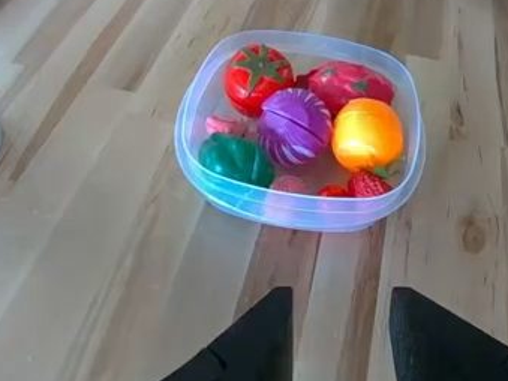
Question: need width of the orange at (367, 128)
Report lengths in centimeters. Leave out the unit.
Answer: 4.6

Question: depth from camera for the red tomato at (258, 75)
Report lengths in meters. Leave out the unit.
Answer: 0.352

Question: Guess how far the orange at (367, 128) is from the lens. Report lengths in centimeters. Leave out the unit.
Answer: 32.7

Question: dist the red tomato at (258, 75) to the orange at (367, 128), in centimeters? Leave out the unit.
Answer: 9.1

